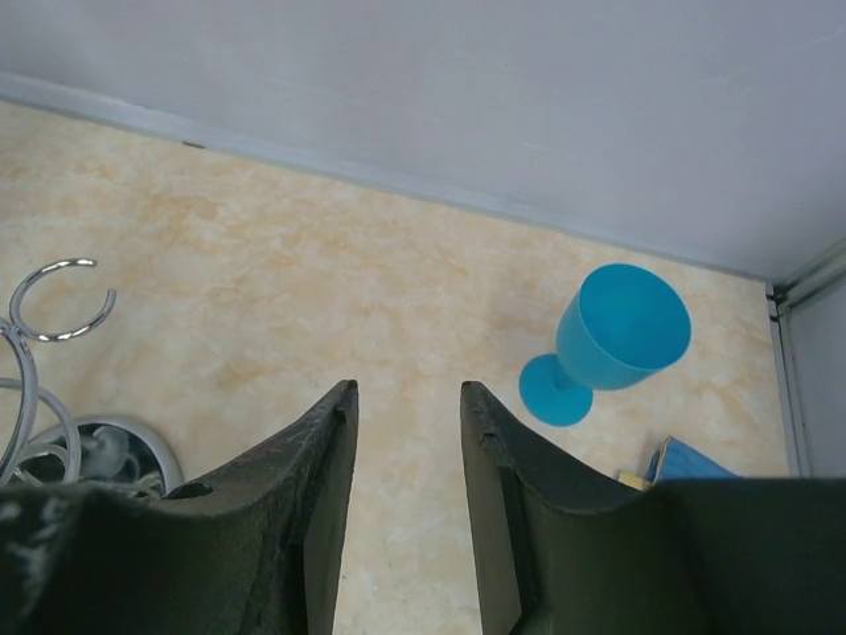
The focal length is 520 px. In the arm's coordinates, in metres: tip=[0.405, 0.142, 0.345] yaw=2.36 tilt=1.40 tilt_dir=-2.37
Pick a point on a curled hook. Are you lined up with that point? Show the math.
Curled hook: pixel (13, 307)
Going straight down, the gripper lands at: (367, 543)
Gap right in the image ≈ -0.177 m
Gap up in the image ≈ 0.068 m
Image right, in the arm's axes = (cos(yaw), sin(yaw)) = (cos(2.36), sin(2.36)) = (-0.710, 0.704)
Image up, in the arm's axes = (-sin(yaw), cos(yaw)) = (-0.704, -0.710)
Move = gap right × image right + gap up × image up = -0.177 × (-0.710, 0.704) + 0.068 × (-0.704, -0.710) = (0.078, -0.173) m
Target = tip + move = (0.405, 0.142) + (0.078, -0.173) = (0.483, -0.031) m
Distance to move = √(0.078² + (-0.173)²) = 0.190 m
Lined up (within 0.02 m)? 0.190 ≥ 0.02, so no
